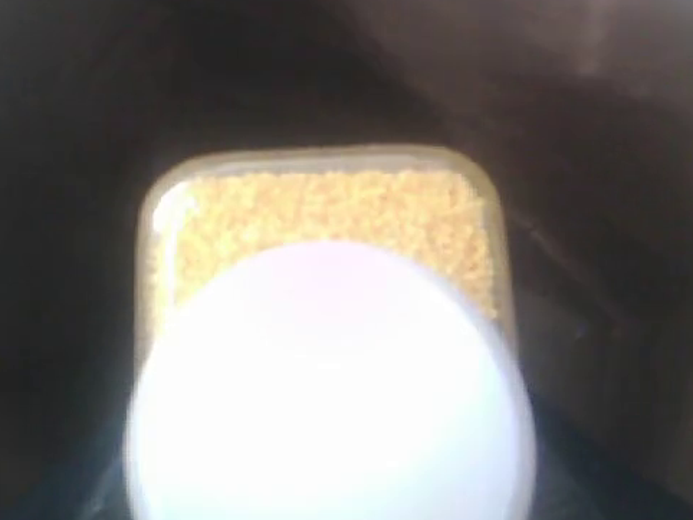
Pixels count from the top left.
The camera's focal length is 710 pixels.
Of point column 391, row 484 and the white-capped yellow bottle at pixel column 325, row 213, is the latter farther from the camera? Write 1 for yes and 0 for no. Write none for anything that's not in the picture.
1
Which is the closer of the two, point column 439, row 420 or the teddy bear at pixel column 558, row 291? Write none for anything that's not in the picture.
none
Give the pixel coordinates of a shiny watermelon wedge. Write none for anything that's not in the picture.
none
